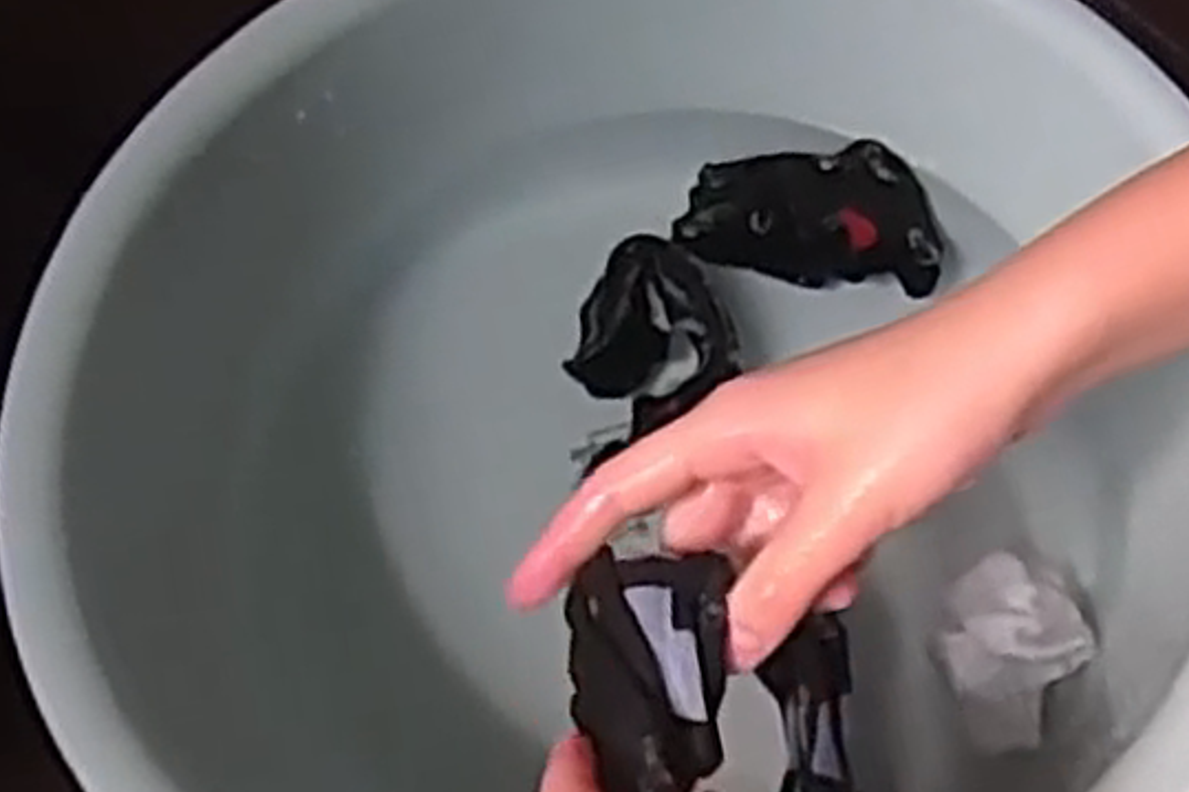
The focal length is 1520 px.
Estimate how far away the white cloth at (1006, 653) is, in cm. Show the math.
Edge pixels: (1010, 551), (1010, 754)
Real size ≈ 6.9 cm
Size in the image = 754 - 551 = 203 px
Depth = focal length × real size / size in the image = 1520 × 6.9 / 203 = 51.7 cm
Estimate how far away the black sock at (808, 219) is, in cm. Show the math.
Edge pixels: (671, 225), (947, 248)
Real size ≈ 11.3 cm
Size in the image = √((947 - 671)² + (248 - 225)²) = 277 px
Depth = focal length × real size / size in the image = 1520 × 11.3 / 277 = 62.0 cm
